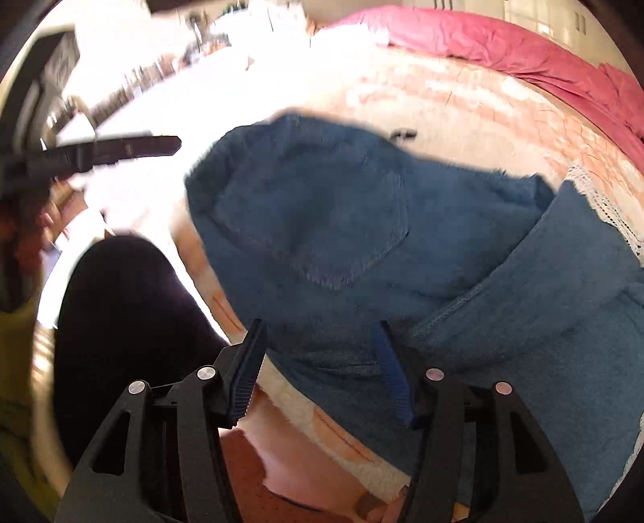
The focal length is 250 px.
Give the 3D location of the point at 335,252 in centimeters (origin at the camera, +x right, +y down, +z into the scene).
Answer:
(1.0, -0.8, 15.2)

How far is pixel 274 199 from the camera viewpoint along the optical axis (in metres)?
0.161

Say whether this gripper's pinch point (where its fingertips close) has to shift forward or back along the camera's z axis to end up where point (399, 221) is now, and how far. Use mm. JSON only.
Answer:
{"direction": "forward", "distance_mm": 23}

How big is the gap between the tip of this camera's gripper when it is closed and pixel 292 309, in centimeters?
2.1

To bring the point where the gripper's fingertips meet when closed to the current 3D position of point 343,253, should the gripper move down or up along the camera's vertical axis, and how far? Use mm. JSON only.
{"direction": "up", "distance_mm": 43}

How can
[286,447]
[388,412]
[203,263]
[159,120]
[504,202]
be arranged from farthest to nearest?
[159,120], [286,447], [203,263], [504,202], [388,412]

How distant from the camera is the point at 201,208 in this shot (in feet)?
0.565

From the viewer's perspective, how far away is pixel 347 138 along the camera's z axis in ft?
0.584

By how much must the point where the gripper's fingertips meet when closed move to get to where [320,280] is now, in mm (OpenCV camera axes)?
(-1, -28, 15)

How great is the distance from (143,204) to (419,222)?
1.484 m

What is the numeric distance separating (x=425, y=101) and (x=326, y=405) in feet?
1.238

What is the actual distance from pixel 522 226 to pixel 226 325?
222 mm

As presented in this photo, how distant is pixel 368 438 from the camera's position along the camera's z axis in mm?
99

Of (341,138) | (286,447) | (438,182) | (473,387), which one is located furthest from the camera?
(286,447)

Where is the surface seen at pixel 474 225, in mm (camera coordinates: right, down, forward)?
(99, -25, 135)

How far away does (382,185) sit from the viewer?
168mm

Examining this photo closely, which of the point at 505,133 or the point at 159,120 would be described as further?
the point at 159,120

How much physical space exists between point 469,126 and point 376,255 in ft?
0.786

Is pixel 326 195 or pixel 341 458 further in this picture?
pixel 326 195

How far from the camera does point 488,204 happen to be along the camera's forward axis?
0.423 ft

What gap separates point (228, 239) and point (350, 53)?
0.734 meters

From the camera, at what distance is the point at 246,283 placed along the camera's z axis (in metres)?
0.145

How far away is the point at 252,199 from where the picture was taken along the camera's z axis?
15.9 cm

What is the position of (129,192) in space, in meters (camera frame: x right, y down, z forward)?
(-1.055, -0.399, 1.027)

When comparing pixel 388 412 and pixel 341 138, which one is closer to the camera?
pixel 388 412

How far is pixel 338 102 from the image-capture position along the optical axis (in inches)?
12.00

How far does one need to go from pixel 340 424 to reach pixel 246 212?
0.141 m
